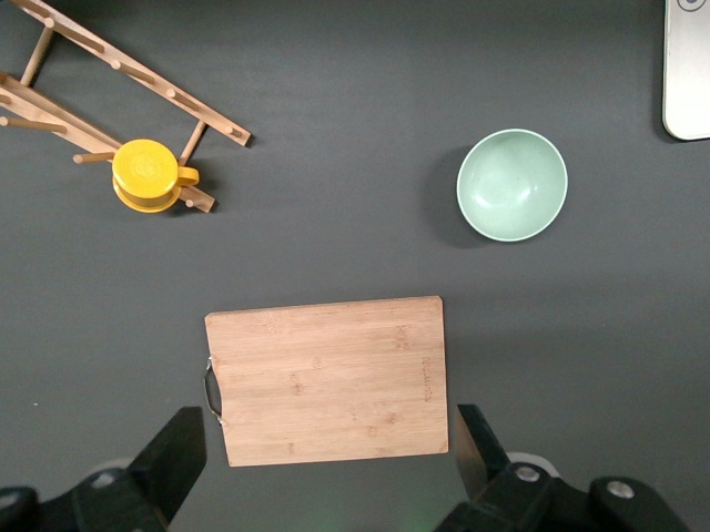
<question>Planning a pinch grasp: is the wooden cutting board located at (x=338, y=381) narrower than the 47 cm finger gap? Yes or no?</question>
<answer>Yes</answer>
